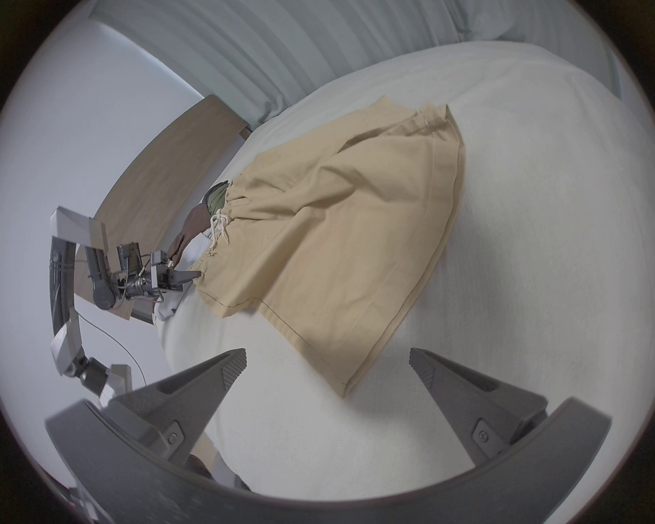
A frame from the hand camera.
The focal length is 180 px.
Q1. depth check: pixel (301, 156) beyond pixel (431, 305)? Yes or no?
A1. yes

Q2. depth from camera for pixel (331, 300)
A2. 5.8 in

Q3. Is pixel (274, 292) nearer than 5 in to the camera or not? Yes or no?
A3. no

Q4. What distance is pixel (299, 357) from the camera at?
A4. 5.5 in

